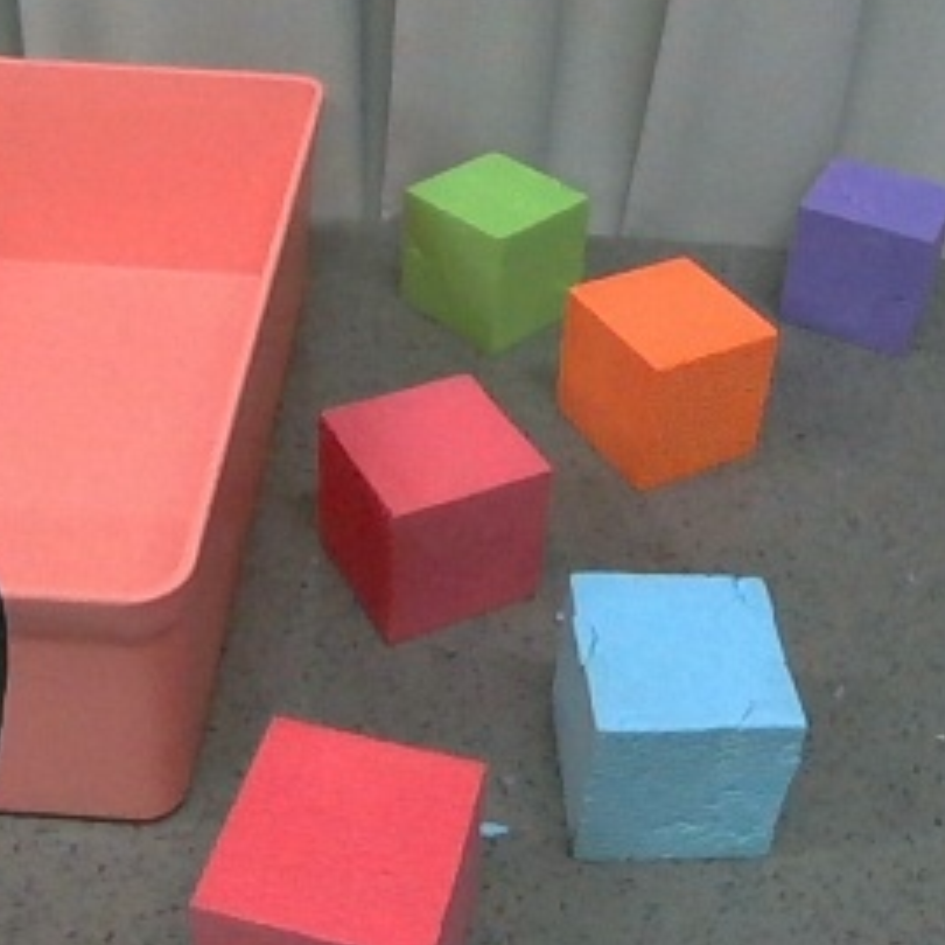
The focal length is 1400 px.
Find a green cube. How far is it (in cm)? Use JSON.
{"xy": [495, 229], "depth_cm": 61.4}
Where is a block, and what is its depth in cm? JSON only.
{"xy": [330, 911], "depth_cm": 33.0}
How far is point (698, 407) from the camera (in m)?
0.551
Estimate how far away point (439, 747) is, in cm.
44.7
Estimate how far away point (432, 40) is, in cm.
67.2
